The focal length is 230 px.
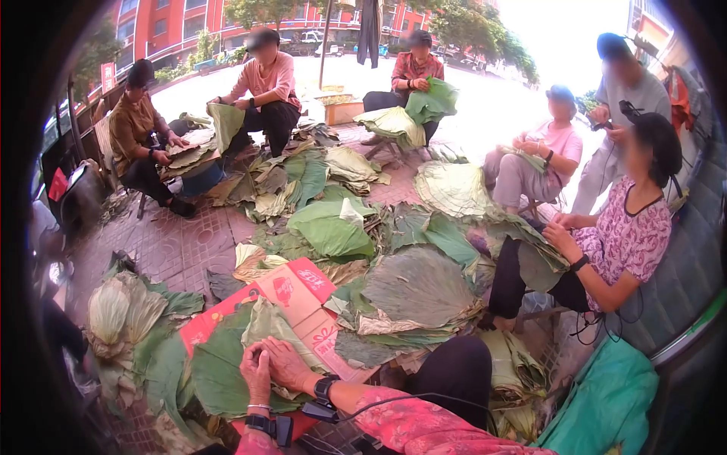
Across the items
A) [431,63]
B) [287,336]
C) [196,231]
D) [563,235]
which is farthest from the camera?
[431,63]

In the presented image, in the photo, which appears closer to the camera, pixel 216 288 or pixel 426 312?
pixel 426 312

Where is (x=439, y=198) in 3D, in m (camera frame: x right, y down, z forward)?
(0.308, -0.204, 1.291)

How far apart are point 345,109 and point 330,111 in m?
0.159

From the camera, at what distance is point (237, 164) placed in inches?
50.36

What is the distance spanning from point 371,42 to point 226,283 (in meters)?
1.881

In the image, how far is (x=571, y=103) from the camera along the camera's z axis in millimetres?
817

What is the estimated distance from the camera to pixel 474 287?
91.9cm

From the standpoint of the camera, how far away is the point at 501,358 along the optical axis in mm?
541

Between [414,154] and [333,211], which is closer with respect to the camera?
[333,211]

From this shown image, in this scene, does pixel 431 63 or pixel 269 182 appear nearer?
pixel 269 182

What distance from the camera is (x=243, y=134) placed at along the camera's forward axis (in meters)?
1.286

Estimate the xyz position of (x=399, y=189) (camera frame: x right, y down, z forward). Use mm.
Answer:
(87, -268, 1382)

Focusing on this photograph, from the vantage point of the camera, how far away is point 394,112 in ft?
4.550

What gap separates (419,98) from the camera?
1313 mm

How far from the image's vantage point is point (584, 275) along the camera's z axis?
49.3 centimetres

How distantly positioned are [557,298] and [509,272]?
0.201 meters

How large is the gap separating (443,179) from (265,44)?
4.768 feet

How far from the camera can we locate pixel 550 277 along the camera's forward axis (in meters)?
0.559

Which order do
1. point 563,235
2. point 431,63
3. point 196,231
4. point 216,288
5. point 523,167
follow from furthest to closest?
point 431,63, point 523,167, point 196,231, point 216,288, point 563,235

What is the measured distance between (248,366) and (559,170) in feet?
5.154

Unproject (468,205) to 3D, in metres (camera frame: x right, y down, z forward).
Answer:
(0.473, -0.162, 1.253)

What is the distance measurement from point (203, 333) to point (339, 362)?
36.2 cm
